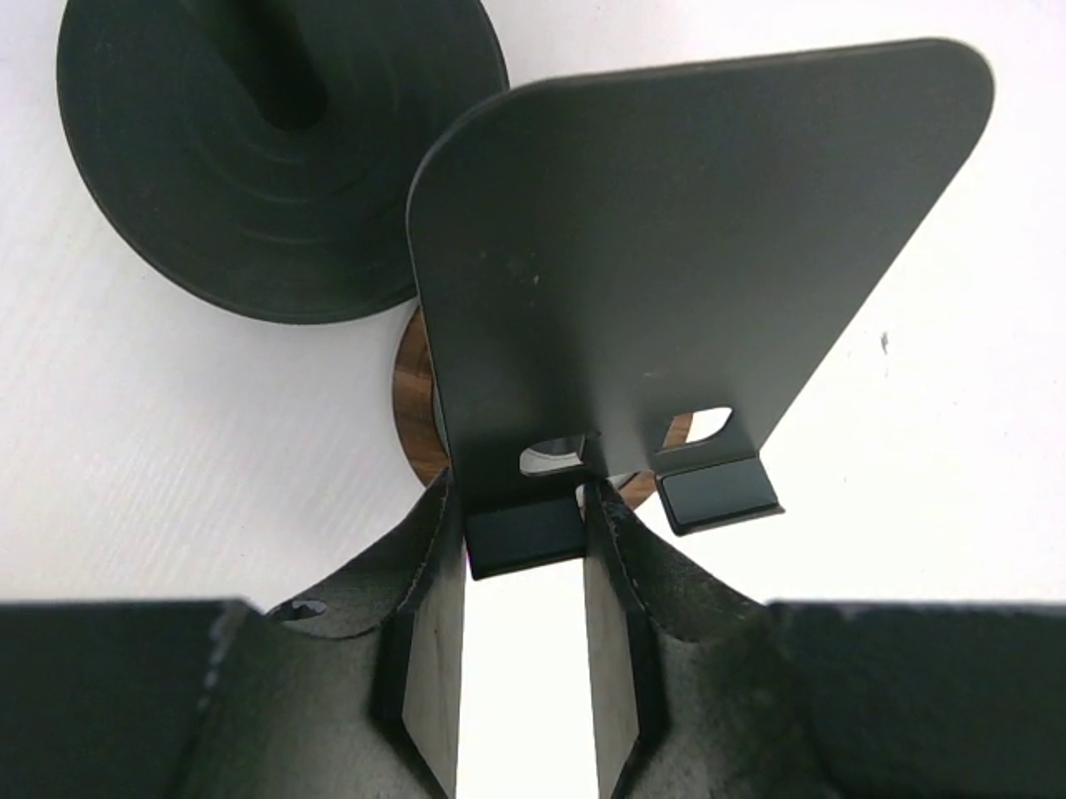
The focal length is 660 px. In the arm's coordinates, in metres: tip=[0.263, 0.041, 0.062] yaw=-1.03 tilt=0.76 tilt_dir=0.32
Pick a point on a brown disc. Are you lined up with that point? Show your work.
Brown disc: pixel (410, 400)
Spot straight below the gripper: (529, 485)
Gap right in the image ≈ -0.025 m
Gap up in the image ≈ 0.014 m
Image right, in the arm's axes = (cos(yaw), sin(yaw)) = (cos(-1.03), sin(-1.03)) = (0.515, -0.857)
Image up, in the arm's axes = (-sin(yaw), cos(yaw)) = (0.857, 0.515)
Move = gap right × image right + gap up × image up = -0.025 × (0.515, -0.857) + 0.014 × (0.857, 0.515) = (-0.001, 0.029) m
Target = tip + move = (0.263, 0.041) + (-0.001, 0.029) = (0.262, 0.070) m
Distance to move = √((-0.001)² + 0.029²) = 0.029 m
Lined up (within 0.02 m)? 0.029 ≥ 0.02, so no
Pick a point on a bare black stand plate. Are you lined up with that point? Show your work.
Bare black stand plate: pixel (700, 250)
Spot straight below the gripper: (529, 485)
Gap right in the image ≈ 0.012 m
Gap up in the image ≈ 0.047 m
Image right, in the arm's axes = (cos(yaw), sin(yaw)) = (cos(-1.03), sin(-1.03)) = (0.515, -0.857)
Image up, in the arm's axes = (-sin(yaw), cos(yaw)) = (0.857, 0.515)
Move = gap right × image right + gap up × image up = 0.012 × (0.515, -0.857) + 0.047 × (0.857, 0.515) = (0.046, 0.014) m
Target = tip + move = (0.263, 0.041) + (0.046, 0.014) = (0.309, 0.055) m
Distance to move = √(0.046² + 0.014²) = 0.048 m
Lined up (within 0.02 m)? 0.048 ≥ 0.02, so no
